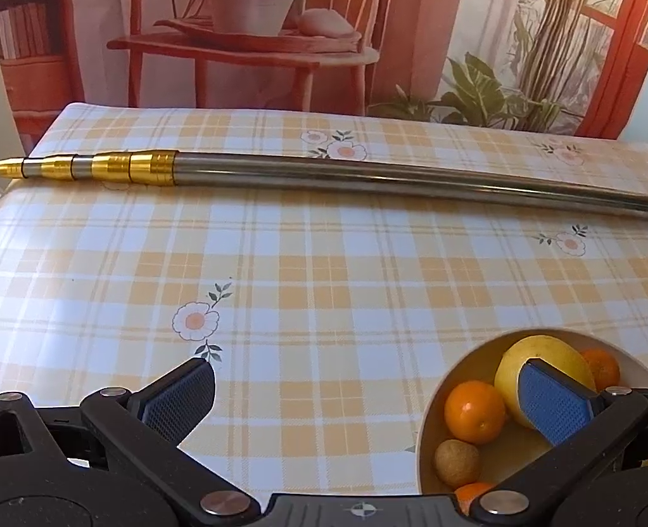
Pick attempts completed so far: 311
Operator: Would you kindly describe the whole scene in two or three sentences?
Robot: A long metal pole with gold-coloured rings at one end lies across a table covered with a checked, flowery cloth. A bowl of fruit sits at the lower right, partly behind one of the black gripper's fingers. Behind the table is a picture-like backdrop showing a wooden seat, plants and a reddish frame.
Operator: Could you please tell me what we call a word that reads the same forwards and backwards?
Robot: A palindrome
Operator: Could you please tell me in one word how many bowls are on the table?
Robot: One
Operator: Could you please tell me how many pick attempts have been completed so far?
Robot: So far, 311 pick attempts have been completed.
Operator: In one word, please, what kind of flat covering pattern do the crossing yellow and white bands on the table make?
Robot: Checked
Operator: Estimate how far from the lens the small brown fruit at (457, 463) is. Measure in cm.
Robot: 22.7
